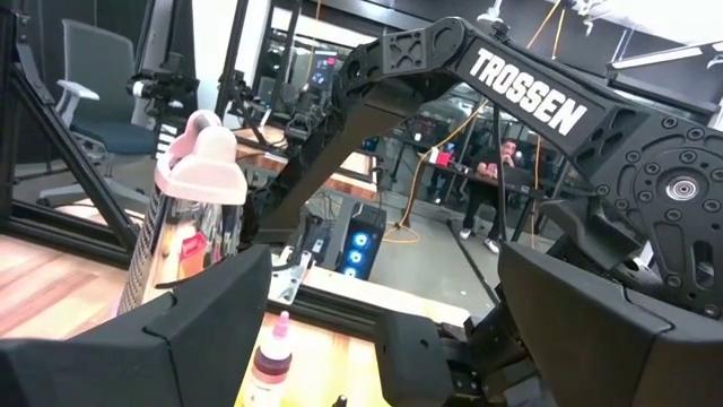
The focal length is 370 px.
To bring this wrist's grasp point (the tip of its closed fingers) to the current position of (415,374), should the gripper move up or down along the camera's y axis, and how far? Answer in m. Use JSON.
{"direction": "down", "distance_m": 0.088}

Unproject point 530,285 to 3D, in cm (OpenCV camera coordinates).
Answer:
(4.2, 2.1, 9.1)

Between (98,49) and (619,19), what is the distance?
179.74 inches

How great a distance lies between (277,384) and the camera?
33.2cm

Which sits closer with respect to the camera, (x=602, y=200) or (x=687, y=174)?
(x=687, y=174)

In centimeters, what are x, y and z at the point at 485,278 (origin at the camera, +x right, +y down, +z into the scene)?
(110.0, 69.5, 324.1)

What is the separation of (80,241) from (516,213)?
4.40 m

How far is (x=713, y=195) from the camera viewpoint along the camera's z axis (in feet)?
0.53

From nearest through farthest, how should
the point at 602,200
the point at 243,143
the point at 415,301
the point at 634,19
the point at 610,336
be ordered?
the point at 610,336, the point at 602,200, the point at 415,301, the point at 243,143, the point at 634,19

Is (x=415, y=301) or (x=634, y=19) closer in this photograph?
(x=415, y=301)

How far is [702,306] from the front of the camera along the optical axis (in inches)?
6.33

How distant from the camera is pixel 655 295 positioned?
18.5 centimetres

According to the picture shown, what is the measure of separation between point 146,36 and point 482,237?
409.2 centimetres

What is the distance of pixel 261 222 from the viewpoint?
463mm

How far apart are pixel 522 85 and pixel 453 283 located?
2.89m

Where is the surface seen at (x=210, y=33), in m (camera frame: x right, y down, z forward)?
(-1.437, -1.593, 3.481)

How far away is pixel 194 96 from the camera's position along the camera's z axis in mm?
1764

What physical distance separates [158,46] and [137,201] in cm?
185.9

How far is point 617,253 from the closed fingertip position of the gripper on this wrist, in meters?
0.16

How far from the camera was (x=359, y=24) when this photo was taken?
433.0 centimetres

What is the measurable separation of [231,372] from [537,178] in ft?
14.47

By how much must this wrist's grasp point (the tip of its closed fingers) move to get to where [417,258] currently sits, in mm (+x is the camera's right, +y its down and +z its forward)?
(490, 497, 3146)

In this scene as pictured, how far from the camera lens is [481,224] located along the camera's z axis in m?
4.49

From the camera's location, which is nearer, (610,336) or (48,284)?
(610,336)

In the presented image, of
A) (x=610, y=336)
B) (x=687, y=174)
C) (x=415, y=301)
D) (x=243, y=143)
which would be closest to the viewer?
(x=610, y=336)

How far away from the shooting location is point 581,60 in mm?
3865

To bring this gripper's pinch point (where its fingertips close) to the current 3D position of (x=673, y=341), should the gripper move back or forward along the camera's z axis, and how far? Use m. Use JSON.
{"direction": "back", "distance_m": 0.054}
